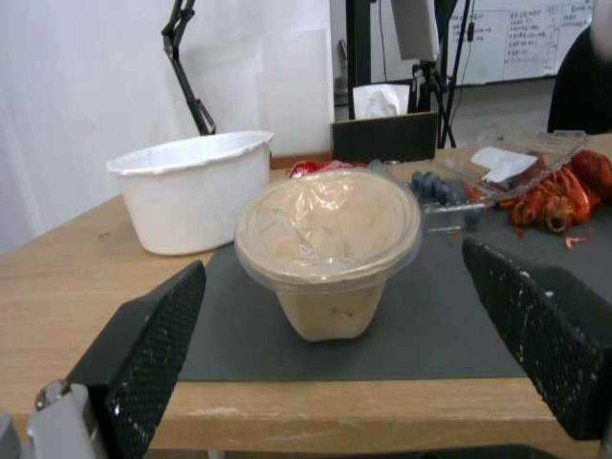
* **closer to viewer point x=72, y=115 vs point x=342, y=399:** point x=342, y=399
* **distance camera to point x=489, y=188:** 41 cm
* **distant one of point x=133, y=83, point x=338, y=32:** point x=338, y=32
